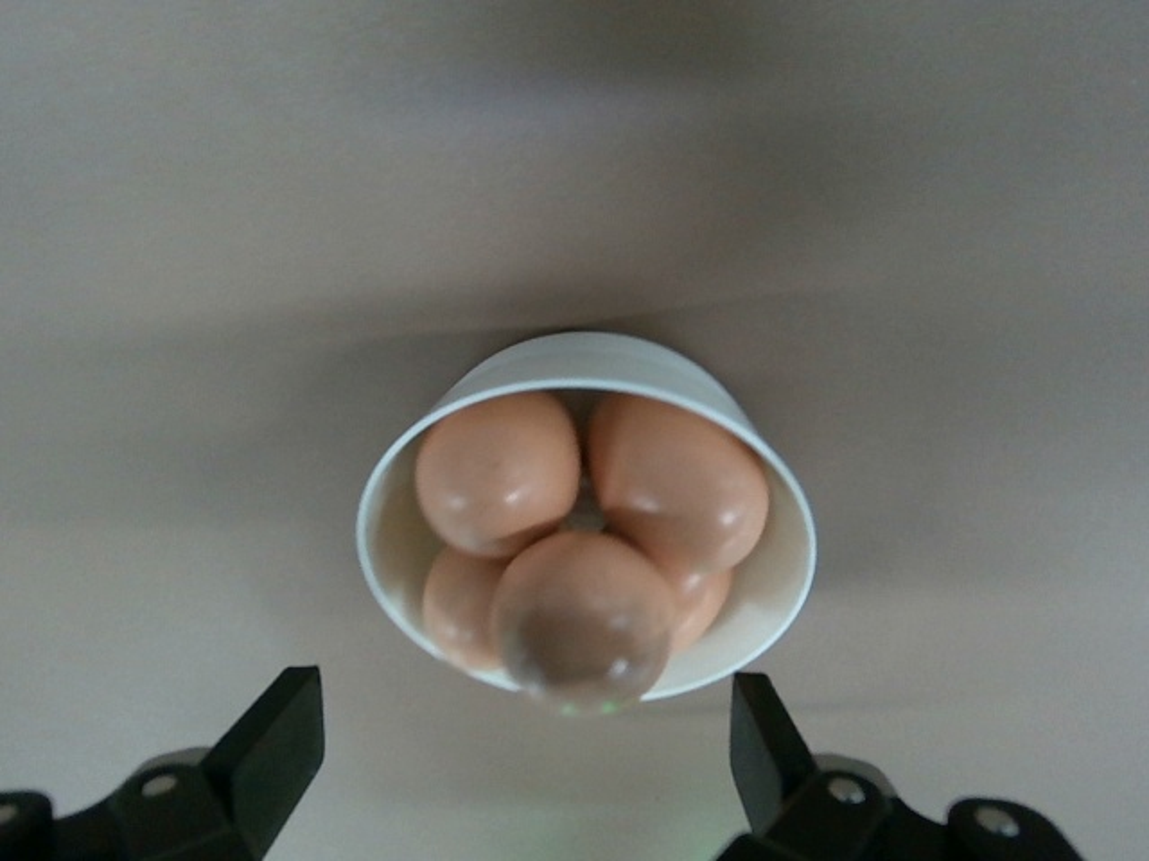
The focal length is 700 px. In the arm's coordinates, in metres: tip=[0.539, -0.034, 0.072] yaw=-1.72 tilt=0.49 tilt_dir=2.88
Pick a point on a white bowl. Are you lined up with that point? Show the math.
White bowl: pixel (577, 366)
Going straight down, the gripper lands at: (533, 685)
Gap right in the image ≈ 0.009 m
Gap up in the image ≈ 0.063 m
Image right, in the arm's axes = (cos(yaw), sin(yaw)) = (cos(-1.72), sin(-1.72)) = (-0.149, -0.989)
Image up, in the arm's axes = (-sin(yaw), cos(yaw)) = (0.989, -0.149)
Move = gap right × image right + gap up × image up = 0.009 × (-0.149, -0.989) + 0.063 × (0.989, -0.149) = (0.061, -0.018) m
Target = tip + move = (0.539, -0.034) + (0.061, -0.018) = (0.600, -0.052) m
Distance to move = √(0.061² + (-0.018)²) = 0.064 m
Lined up (within 0.02 m)? 0.064 ≥ 0.02, so no
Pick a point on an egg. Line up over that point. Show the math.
Egg: pixel (496, 465)
Going straight down, the gripper lands at: (533, 685)
Gap right in the image ≈ -0.010 m
Gap up in the image ≈ 0.044 m
Image right, in the arm's axes = (cos(yaw), sin(yaw)) = (cos(-1.72), sin(-1.72)) = (-0.149, -0.989)
Image up, in the arm's axes = (-sin(yaw), cos(yaw)) = (0.989, -0.149)
Move = gap right × image right + gap up × image up = -0.010 × (-0.149, -0.989) + 0.044 × (0.989, -0.149) = (0.045, 0.003) m
Target = tip + move = (0.539, -0.034) + (0.045, 0.003) = (0.584, -0.031) m
Distance to move = √(0.045² + 0.003²) = 0.045 m
Lined up before the move (within 0.02 m)? 0.045 ≥ 0.02, so no
